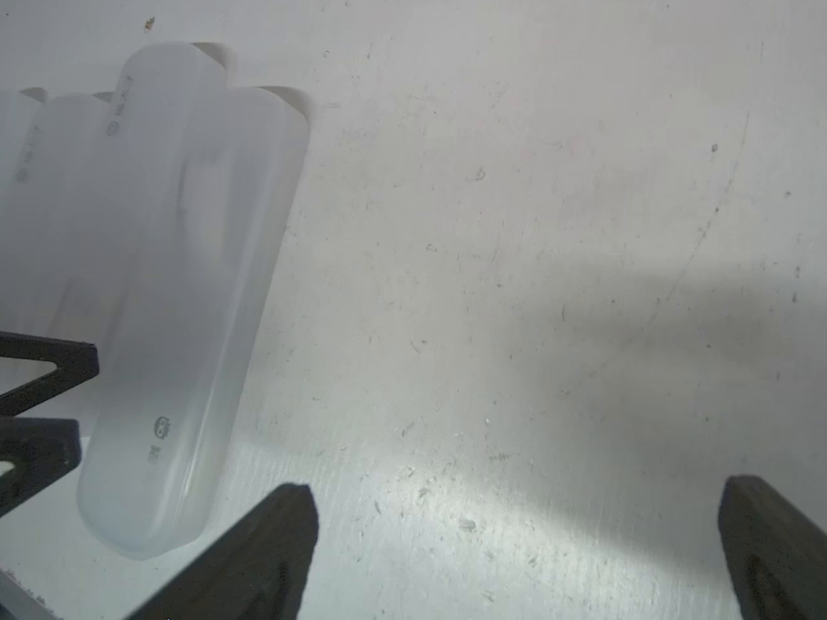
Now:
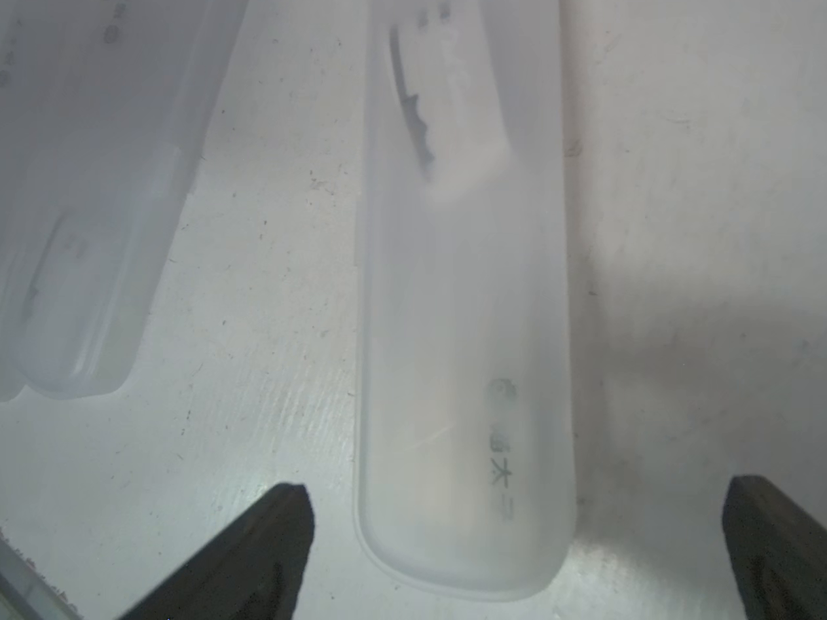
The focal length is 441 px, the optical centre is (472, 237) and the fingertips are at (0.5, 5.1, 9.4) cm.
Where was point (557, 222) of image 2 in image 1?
[470, 234]
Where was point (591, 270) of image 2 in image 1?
[497, 267]
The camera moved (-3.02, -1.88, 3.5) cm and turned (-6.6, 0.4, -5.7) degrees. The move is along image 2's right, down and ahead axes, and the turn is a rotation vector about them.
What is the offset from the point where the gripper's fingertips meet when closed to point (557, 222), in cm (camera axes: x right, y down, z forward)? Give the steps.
Same point in image 1: (470, 234)
Lens distortion: small
Without the rotation = (470, 234) rotated by (6.6, -0.4, 5.7) degrees = (470, 183)
Shift in x = 470 - 557 = -87 px
Pixels from centre = 470 - 472 = -2 px
Depth = (focal length * move right - pixels from centre * move ahead) / shift = (441 * (-3.02) - (-2) * 3.5) / (-87) = (-1331.82 - (-7)) / (-87) = -1324.82 / (-87) = 15.2 cm
Right of the camera = (x - centre x) * depth / focal length = (557 - 472) * 15.2 / 441 = 2.9 cm
Down from the camera = (y - centre y) * depth / focal length = (222 - 237) * 15.2 / 441 = -0.5 cm
From the fingertips = (right, down, depth) - fingertips = (2.9, -0.5, 15.2) - (0.5, 5.1, 9.4) = (2.4, -5.6, 5.8) cm
If I closed now, would that point be between the fingertips? no
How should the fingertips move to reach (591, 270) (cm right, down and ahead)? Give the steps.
Same point in image 1: (497, 267)
Lens distortion: small
Without the rotation = (497, 267) rotated by (6.6, -0.4, 5.7) degrees = (493, 218)
Shift in x = 493 - 591 = -98 px
Pixels from centre = 493 - 472 = 21 px
Depth = (focal length * move right - pixels from centre * move ahead) / shift = (441 * (-3.02) - 21 * 3.5) / (-98) = (-1331.82 - 73.5) / (-98) = -1405.32 / (-98) = 14.3 cm
Right of the camera = (x - centre x) * depth / focal length = (591 - 472) * 14.3 / 441 = 3.9 cm
Down from the camera = (y - centre y) * depth / focal length = (270 - 237) * 14.3 / 441 = 1.1 cm
From the fingertips = (right, down, depth) - fingertips = (3.9, 1.1, 14.3) - (0.5, 5.1, 9.4) = (3.4, -4.0, 4.9) cm
If I closed now, would that point be between the fingertips? no
